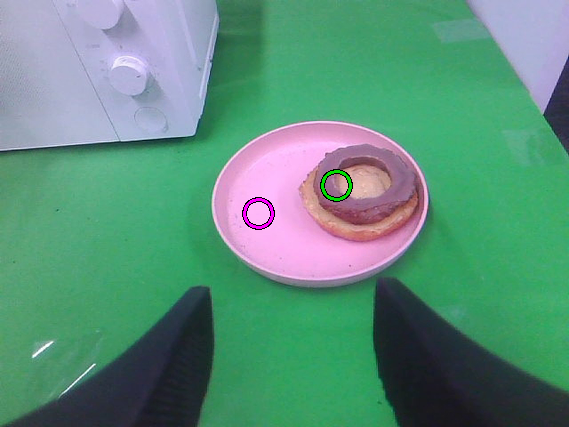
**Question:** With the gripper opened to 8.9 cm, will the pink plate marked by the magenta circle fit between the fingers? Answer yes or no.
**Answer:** No.

